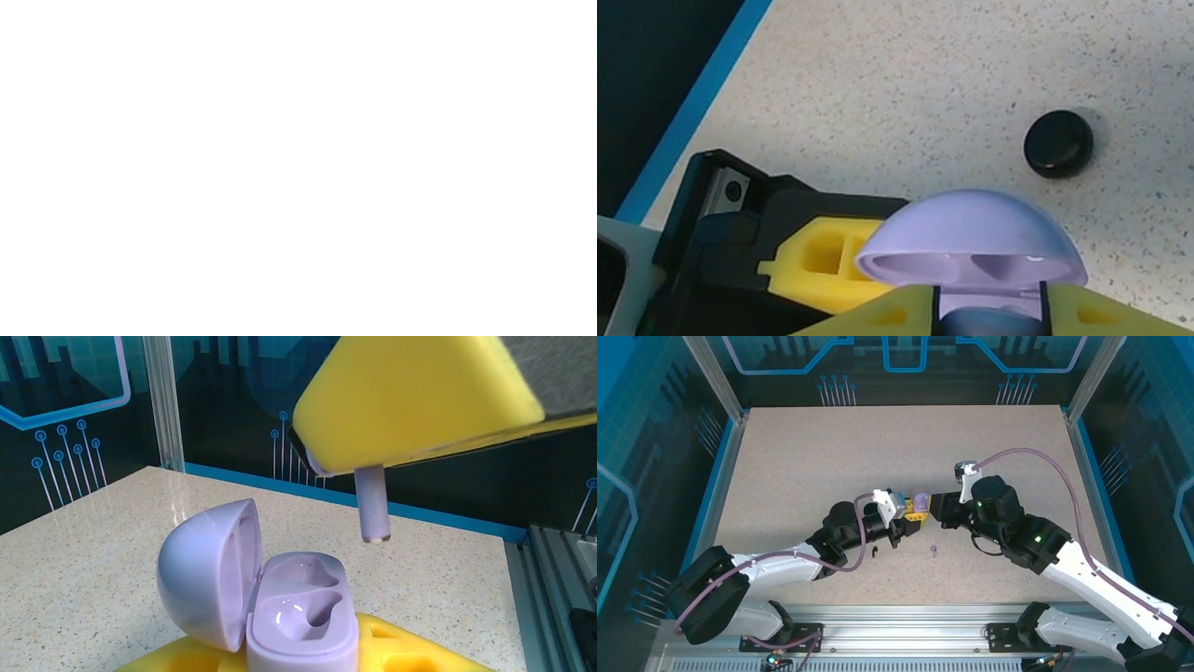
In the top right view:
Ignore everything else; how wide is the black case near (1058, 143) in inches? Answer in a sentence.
The estimated width of the black case near (1058, 143) is 1.9 inches.

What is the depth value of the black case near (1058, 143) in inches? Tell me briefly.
The depth at the black case near (1058, 143) is 16.0 inches.

